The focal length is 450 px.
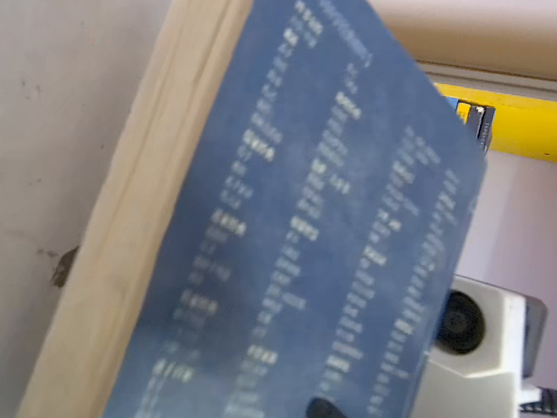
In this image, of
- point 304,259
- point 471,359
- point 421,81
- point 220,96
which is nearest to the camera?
point 220,96

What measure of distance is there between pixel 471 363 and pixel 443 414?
0.062ft

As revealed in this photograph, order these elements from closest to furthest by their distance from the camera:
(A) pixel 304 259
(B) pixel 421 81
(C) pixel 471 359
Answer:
(A) pixel 304 259, (B) pixel 421 81, (C) pixel 471 359

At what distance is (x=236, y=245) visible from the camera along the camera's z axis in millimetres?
101

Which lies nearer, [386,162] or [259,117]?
[259,117]

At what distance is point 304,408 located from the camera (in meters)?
0.13

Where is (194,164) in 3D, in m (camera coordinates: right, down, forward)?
(-0.016, -0.008, 0.087)

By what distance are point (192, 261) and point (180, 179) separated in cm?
1.6

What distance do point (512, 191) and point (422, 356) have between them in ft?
2.07

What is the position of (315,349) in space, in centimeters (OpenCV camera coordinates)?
(0.8, 3.4, 13.1)

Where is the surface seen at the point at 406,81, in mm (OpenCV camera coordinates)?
(33, -33, 141)

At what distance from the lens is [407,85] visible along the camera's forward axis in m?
0.14

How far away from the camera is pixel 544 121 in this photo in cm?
58.4

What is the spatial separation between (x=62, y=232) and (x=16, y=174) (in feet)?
0.10

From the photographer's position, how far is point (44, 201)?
0.10 meters

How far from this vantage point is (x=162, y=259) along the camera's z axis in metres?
0.09

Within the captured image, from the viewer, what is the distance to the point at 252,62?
0.09m

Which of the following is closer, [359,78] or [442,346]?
[359,78]

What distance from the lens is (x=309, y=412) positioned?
0.330ft

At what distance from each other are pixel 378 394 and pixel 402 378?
1.4cm

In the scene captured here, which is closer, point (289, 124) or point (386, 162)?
point (289, 124)

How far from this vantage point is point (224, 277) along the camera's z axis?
0.10 metres

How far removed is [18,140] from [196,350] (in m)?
0.06
